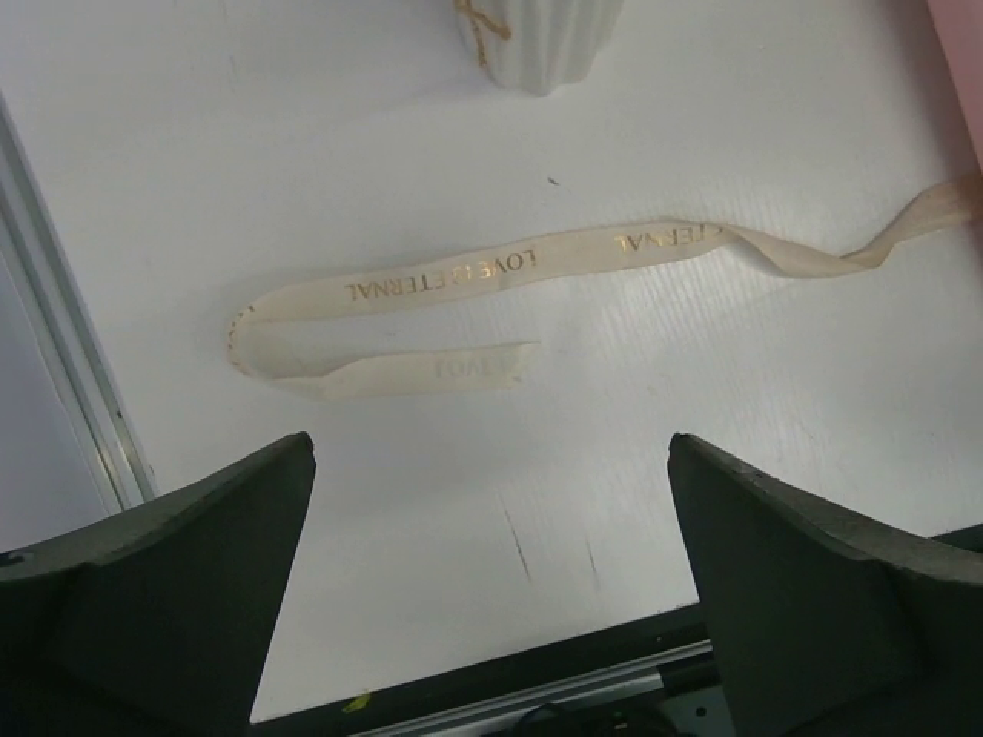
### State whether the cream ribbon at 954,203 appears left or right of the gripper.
Right.

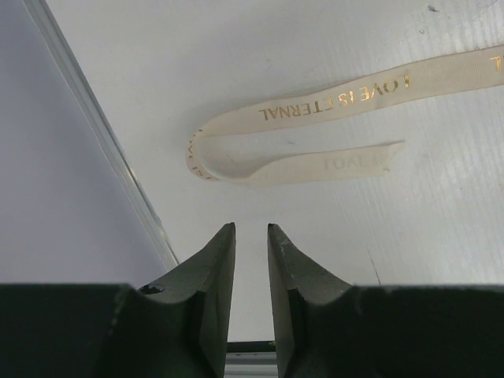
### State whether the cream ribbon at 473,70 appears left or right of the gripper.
Right.

